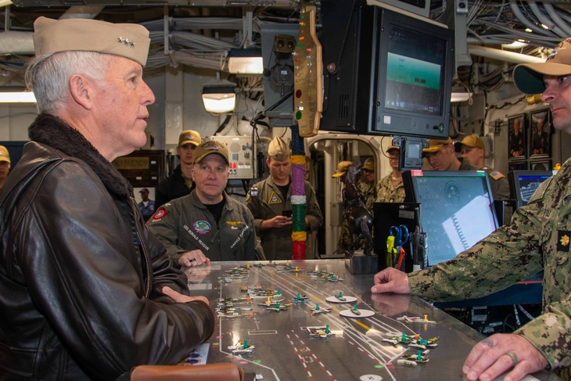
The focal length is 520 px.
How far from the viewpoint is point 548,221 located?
76.7 inches

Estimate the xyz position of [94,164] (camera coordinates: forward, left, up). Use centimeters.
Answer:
(131, 48, 6)

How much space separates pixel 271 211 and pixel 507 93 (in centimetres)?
414

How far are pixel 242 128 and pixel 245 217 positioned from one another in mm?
4893

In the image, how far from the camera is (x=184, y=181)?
4.68 metres

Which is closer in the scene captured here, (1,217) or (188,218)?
(1,217)

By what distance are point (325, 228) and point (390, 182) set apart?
4584mm

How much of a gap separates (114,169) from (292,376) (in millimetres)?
747

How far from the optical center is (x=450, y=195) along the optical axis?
2.86 meters

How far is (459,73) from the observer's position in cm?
757

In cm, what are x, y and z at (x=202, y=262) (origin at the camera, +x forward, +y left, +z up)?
(282, 45, -39)

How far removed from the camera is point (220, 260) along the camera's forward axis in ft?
11.1

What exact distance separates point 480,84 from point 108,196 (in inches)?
285

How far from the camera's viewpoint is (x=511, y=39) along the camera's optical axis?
485 cm

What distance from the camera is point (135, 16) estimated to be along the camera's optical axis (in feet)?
20.3

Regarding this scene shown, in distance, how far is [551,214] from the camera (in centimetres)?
194

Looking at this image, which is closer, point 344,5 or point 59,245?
point 59,245

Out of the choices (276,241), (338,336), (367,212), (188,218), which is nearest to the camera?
(338,336)

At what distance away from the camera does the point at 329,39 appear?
9.38 ft

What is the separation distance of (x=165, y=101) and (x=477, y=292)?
23.4 ft

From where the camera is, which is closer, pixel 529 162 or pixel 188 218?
pixel 188 218

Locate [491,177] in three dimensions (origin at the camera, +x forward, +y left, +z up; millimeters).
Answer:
(4548, -1783, 114)

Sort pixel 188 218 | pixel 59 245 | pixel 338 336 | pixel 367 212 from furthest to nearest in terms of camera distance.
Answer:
pixel 188 218 → pixel 367 212 → pixel 338 336 → pixel 59 245
